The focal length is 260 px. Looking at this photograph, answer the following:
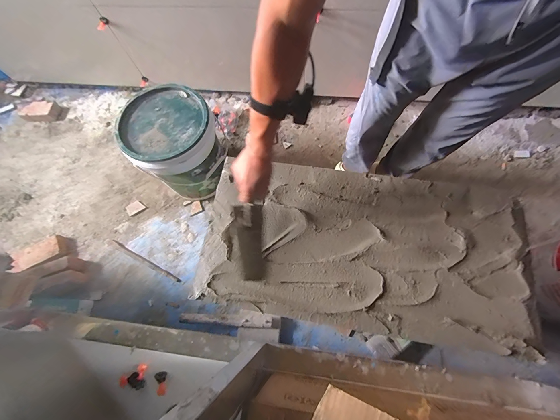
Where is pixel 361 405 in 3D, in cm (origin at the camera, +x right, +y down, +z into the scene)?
(8.6, 20.6, 28.0)

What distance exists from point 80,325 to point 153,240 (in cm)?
36.9

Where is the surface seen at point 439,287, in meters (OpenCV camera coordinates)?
(0.378, 0.183, 0.622)

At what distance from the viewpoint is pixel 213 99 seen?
135.2 cm

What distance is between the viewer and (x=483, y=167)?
3.800 ft

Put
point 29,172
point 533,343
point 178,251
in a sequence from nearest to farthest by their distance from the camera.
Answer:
point 533,343 < point 178,251 < point 29,172

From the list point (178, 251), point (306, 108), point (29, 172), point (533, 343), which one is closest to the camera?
point (306, 108)

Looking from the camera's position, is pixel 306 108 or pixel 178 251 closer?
pixel 306 108

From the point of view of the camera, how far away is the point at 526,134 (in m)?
1.196

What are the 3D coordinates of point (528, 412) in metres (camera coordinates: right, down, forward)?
(0.654, 0.531, 0.691)

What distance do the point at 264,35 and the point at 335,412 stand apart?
472 millimetres

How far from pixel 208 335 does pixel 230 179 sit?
0.458 m

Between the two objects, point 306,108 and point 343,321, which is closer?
point 306,108

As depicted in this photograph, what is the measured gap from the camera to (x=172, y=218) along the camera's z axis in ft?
3.759

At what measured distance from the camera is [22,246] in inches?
43.05

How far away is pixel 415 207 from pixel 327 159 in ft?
1.983

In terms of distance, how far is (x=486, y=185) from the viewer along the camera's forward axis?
1117 mm

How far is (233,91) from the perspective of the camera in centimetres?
135.2

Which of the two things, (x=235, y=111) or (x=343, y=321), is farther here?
(x=235, y=111)

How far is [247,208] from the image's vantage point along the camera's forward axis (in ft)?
2.139

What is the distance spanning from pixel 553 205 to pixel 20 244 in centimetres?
221.4

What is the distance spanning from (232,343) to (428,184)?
0.704 meters

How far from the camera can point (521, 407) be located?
696 millimetres
